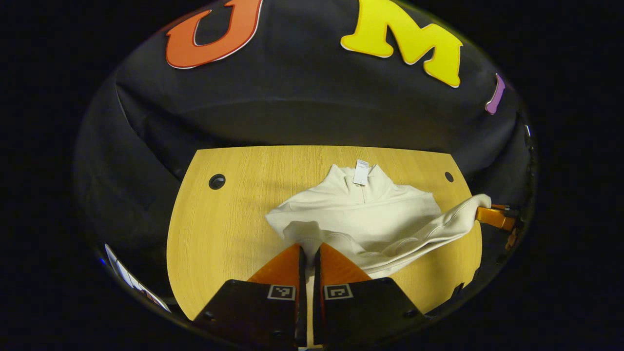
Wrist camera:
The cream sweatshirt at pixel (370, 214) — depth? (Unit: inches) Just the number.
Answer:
12.1
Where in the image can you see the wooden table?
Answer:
(224, 224)
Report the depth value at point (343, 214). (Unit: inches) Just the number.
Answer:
12.0
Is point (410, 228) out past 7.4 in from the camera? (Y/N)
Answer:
Y.
